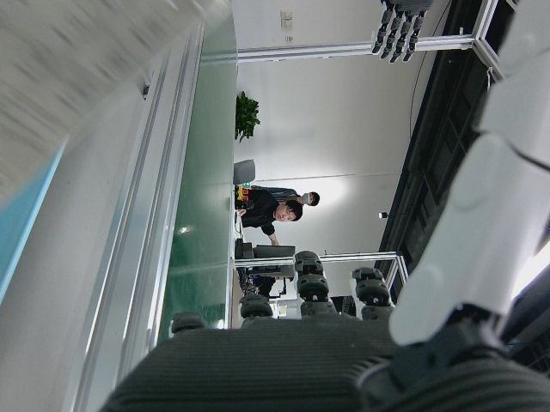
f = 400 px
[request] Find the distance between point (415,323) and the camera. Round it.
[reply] 9cm
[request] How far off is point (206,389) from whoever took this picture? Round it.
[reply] 8cm
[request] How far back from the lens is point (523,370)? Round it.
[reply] 7cm
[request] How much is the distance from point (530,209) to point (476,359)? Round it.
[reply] 3cm
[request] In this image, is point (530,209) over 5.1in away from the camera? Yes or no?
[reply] no
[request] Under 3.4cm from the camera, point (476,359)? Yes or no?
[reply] no
